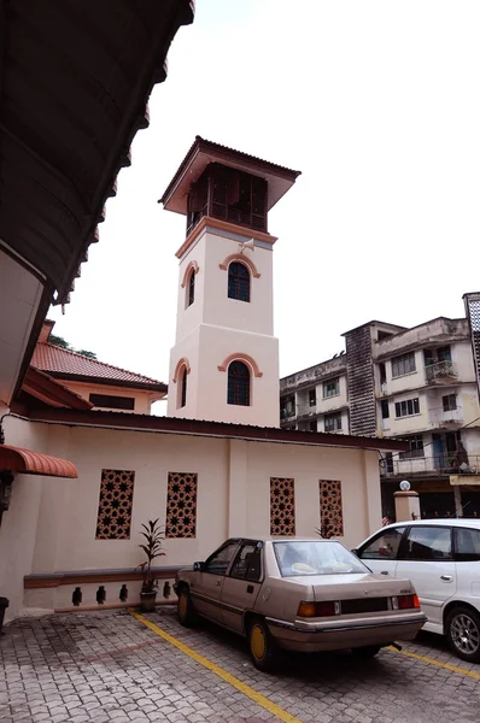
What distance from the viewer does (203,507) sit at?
10.2 meters

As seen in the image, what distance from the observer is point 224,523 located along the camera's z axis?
10.3 metres

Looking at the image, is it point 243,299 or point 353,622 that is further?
point 243,299

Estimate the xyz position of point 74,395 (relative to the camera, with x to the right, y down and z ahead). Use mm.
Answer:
(-3155, 654, 9156)

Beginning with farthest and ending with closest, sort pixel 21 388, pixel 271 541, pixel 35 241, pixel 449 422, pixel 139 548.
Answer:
1. pixel 449 422
2. pixel 139 548
3. pixel 21 388
4. pixel 271 541
5. pixel 35 241

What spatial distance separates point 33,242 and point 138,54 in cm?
202

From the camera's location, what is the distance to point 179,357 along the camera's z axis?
17.6 meters

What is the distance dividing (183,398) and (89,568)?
29.0 ft

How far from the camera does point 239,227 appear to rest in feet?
58.3

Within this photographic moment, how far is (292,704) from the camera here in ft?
15.0

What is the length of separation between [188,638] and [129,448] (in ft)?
12.9

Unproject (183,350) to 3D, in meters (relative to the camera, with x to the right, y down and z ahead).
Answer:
(-2.02, -0.41, 17.30)

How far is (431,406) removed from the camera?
103 feet

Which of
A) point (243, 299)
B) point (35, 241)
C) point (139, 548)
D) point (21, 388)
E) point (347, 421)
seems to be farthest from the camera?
point (347, 421)

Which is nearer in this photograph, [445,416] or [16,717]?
[16,717]

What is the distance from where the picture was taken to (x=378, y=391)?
34938 millimetres

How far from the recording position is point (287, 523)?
10977 millimetres

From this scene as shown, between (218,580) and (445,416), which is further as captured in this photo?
(445,416)

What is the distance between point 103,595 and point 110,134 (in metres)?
8.62

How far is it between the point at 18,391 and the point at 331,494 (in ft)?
24.6

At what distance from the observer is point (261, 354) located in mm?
17141

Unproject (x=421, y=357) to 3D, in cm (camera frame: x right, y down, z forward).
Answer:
(1206, -28, 3198)

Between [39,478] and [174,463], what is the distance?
105 inches
